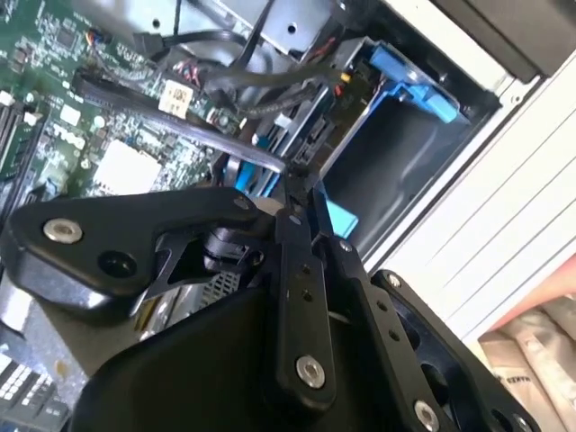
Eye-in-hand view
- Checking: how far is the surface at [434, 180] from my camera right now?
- 17.8 centimeters.
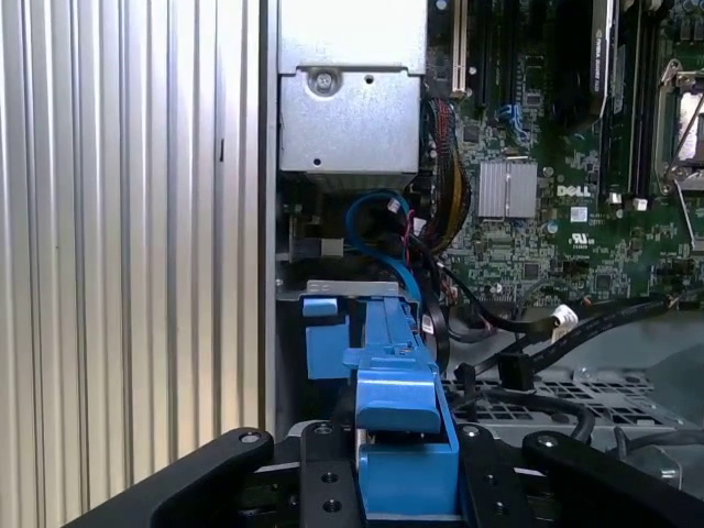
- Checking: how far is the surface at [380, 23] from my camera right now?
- 19.1 centimeters.
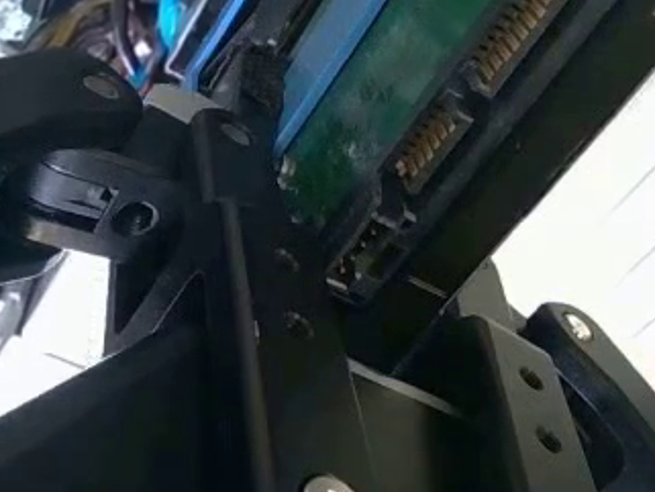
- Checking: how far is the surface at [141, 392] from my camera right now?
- 7.5 centimeters.
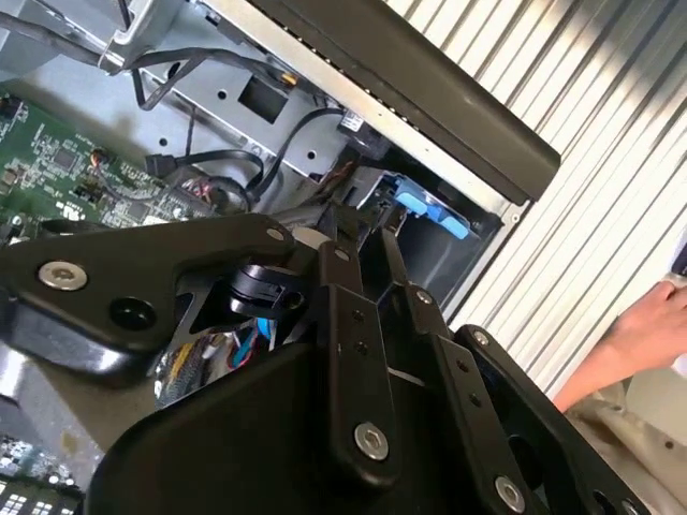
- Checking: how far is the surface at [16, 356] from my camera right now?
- 6.3 centimeters.
